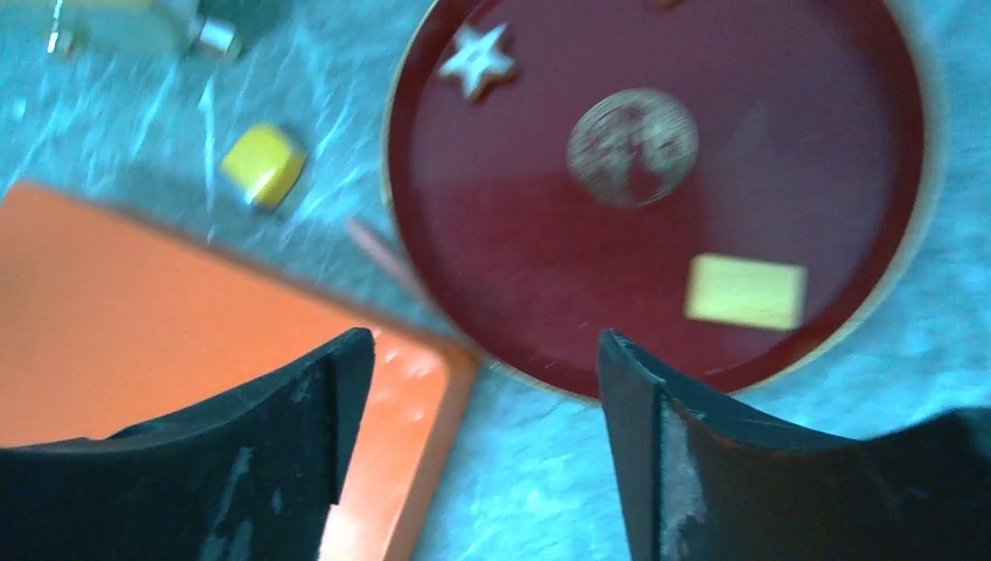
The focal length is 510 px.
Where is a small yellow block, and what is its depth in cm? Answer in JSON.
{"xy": [265, 165], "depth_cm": 33.7}
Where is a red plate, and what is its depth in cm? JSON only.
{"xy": [526, 257], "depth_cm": 31.5}
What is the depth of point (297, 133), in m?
0.358
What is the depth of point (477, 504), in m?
0.315
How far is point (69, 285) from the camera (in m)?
0.301
